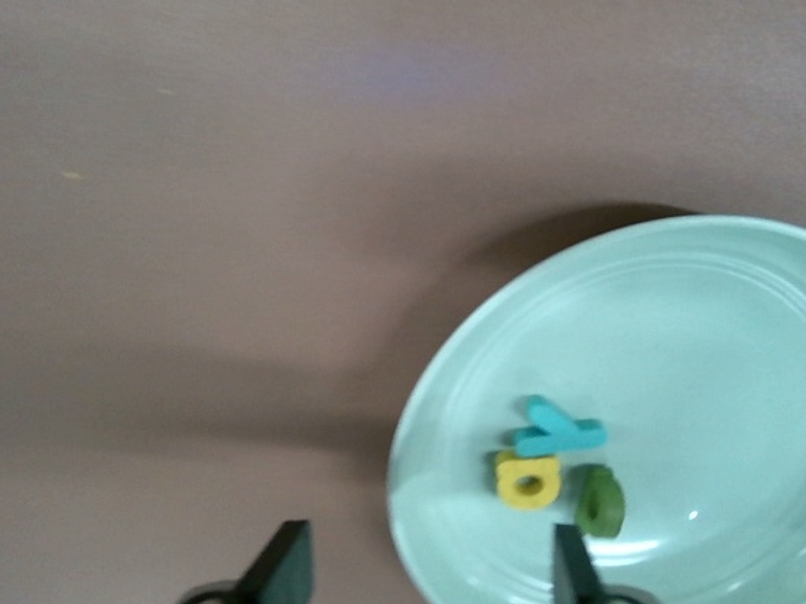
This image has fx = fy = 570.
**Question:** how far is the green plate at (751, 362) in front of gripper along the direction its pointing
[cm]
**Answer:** 5.3 cm

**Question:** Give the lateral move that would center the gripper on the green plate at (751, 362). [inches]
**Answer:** right 4.6 in

